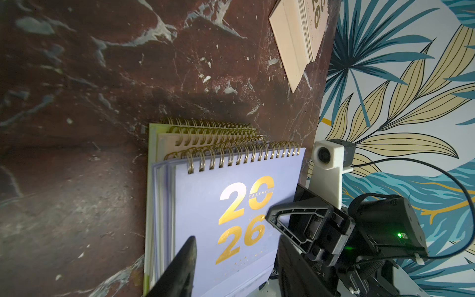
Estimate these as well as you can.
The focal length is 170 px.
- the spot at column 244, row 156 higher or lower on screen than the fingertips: higher
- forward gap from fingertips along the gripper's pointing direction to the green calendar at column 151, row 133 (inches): 2.7
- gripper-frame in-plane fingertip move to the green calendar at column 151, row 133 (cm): left: 7.2; up: 3.5
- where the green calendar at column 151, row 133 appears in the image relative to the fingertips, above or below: above
